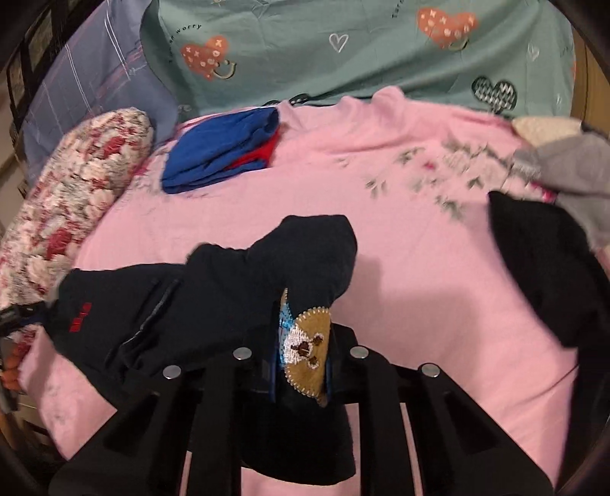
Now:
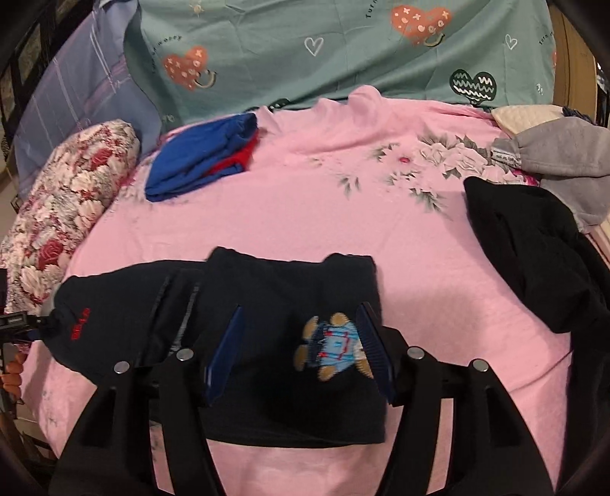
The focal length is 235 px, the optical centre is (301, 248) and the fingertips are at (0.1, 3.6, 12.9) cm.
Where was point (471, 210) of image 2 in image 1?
[494, 222]
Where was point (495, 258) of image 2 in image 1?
[516, 271]
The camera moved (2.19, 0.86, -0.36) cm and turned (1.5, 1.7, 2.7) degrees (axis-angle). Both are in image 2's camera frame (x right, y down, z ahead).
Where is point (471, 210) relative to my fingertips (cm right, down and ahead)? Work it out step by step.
Match in image 1: (494, 222)
Lens distortion: too large to triangulate
Depth by eye ≈ 21.2 cm
Right of the camera ≈ 19.1 cm
Down from the camera ≈ -4.2 cm
From the fingertips = (right, down, depth) - fingertips = (19.1, -4.2, 21.2) - (0.1, 3.6, 12.9) = (19.0, -7.8, 8.3) cm
If I closed now, would that point be between the fingertips? no
